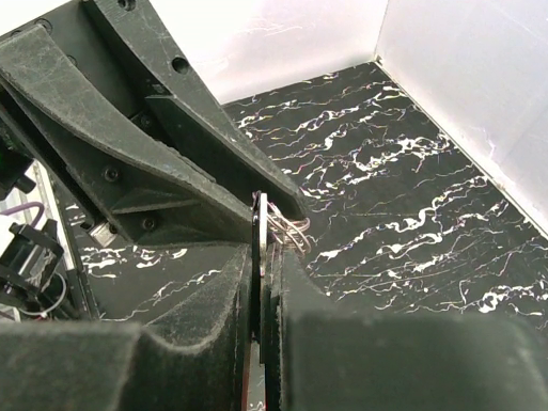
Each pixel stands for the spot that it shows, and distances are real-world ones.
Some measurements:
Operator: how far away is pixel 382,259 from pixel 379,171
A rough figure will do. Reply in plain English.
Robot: The distance from pixel 379,171 to pixel 382,259 is 18 cm.
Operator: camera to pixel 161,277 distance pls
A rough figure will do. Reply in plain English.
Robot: From where the picture was taken, pixel 161,277 is about 63 cm away.
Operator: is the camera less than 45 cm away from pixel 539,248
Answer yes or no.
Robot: no
